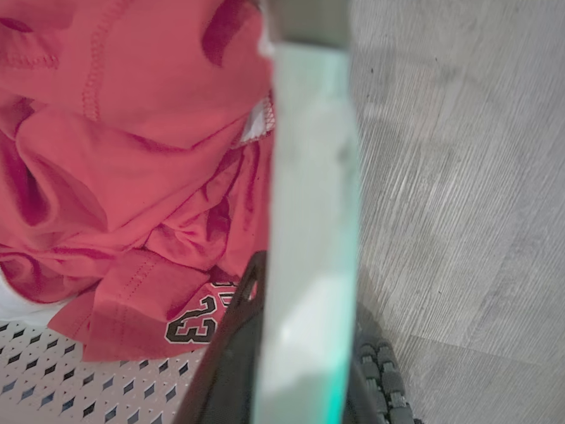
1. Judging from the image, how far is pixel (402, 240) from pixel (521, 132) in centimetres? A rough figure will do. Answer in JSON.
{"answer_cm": 18}
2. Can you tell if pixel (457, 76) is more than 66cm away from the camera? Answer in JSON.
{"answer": false}
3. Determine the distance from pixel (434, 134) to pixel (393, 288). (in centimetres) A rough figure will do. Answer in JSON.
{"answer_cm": 20}
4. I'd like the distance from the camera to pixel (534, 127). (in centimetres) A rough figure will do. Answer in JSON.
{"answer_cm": 35}
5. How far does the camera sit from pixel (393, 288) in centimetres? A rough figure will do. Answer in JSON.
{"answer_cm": 41}
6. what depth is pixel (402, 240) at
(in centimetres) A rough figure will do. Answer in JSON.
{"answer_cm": 39}
